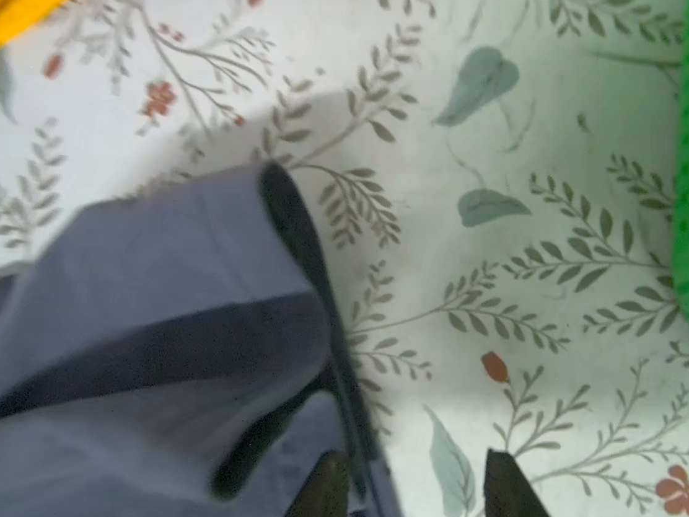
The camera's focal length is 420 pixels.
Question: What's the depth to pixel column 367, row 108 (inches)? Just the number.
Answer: 5.7

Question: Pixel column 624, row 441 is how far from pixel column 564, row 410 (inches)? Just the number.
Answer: 0.8

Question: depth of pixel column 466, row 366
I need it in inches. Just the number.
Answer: 5.2

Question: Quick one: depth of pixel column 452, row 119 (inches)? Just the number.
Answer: 5.4

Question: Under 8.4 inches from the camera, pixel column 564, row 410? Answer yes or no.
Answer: yes

